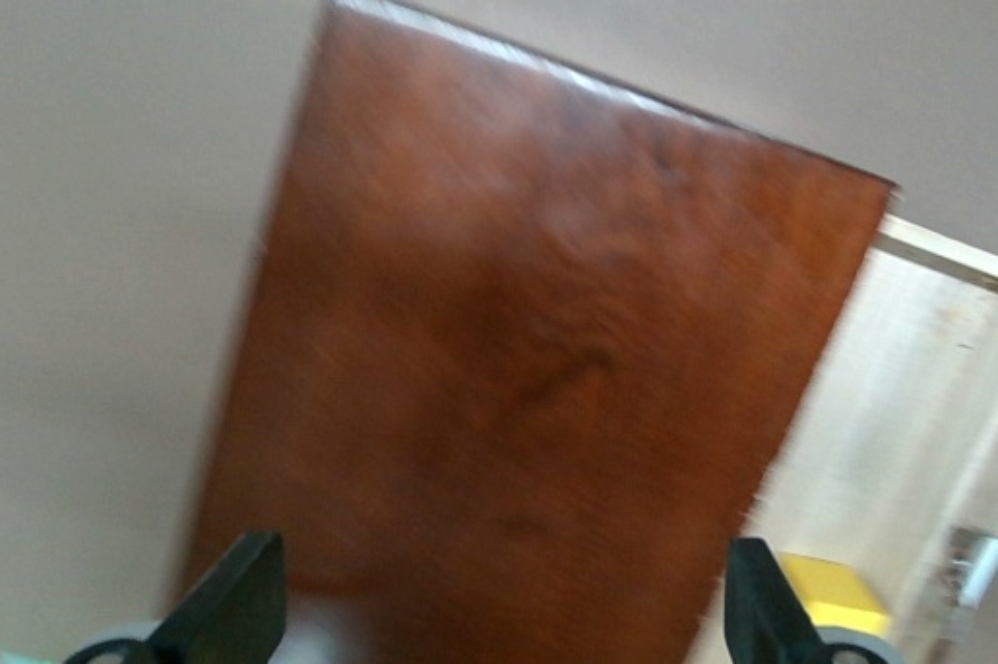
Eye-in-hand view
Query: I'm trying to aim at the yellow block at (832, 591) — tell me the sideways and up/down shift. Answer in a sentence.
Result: The offset is 6.9 in to the right and 5.9 in down.
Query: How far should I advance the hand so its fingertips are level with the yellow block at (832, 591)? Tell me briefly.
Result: Close to 10.3 in.
